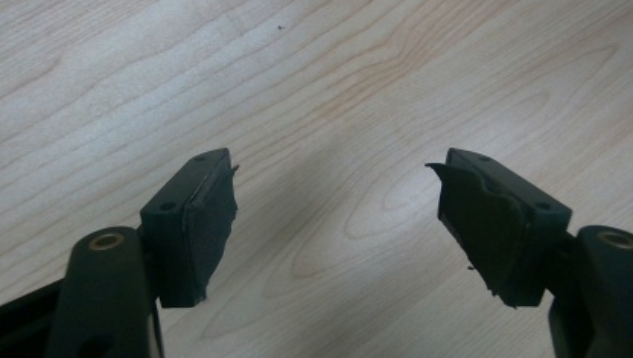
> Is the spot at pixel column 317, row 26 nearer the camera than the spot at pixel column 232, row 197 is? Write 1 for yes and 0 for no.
0
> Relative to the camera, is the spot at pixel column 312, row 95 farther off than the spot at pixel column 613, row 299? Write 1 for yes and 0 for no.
1
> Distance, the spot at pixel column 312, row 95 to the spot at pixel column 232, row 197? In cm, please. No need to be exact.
7 cm.
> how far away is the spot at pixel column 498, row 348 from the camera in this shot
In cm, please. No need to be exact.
16 cm.
